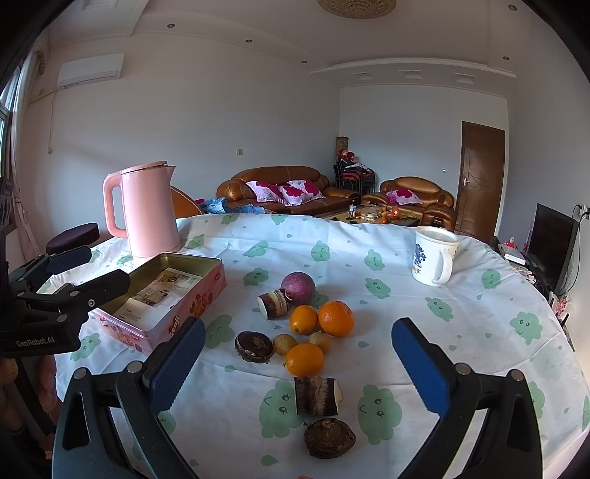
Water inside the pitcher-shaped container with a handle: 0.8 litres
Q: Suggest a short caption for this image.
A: Gripper over a cluttered living room table
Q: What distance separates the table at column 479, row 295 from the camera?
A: 0.31 metres.
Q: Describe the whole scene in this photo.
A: A black gripper reaches over a table covered with a white cloth printed with green cloud shapes, where small orange fruits, a purple round item and some brown and pale chunks are grouped together. A pink jug-shaped kettle, a pink patterned box and a white mug stand around them. Behind the table is a living room with brown leather sofas, a wooden door, a dark screen and a wall-mounted air conditioner.
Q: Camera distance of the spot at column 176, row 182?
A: 2.32 metres.
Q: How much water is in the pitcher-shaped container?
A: 0.8 litres
